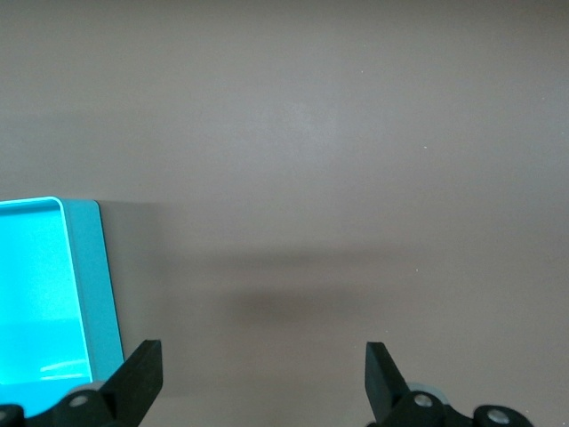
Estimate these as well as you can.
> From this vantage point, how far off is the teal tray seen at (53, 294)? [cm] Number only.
56.9
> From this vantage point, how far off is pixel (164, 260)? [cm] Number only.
56.4
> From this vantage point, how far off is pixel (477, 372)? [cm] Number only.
57.5
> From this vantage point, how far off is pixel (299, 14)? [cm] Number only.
51.7
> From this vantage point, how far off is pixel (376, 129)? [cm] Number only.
53.4
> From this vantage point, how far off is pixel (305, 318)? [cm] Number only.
57.0
